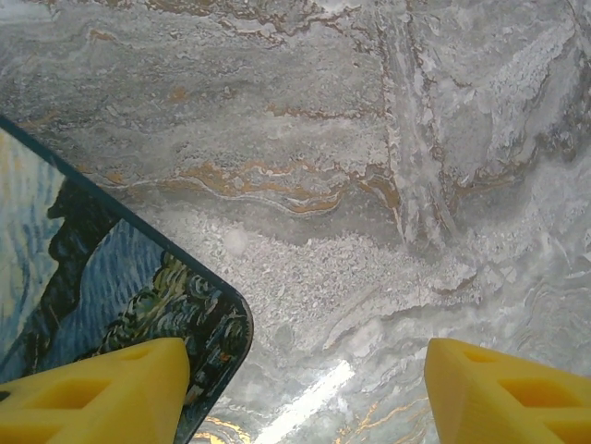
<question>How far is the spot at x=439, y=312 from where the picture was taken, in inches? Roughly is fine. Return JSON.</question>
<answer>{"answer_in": 9}</answer>
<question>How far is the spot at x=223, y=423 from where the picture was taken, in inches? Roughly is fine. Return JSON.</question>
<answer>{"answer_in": 7}</answer>
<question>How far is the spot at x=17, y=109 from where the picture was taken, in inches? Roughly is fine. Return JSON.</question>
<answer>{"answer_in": 6}</answer>
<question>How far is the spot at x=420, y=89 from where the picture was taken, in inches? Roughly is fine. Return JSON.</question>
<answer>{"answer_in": 9}</answer>
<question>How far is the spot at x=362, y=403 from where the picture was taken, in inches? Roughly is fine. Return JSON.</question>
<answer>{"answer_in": 8}</answer>
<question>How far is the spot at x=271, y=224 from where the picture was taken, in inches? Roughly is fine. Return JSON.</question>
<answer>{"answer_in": 7}</answer>
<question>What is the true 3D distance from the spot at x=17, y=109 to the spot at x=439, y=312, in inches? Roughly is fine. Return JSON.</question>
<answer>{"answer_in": 9}</answer>
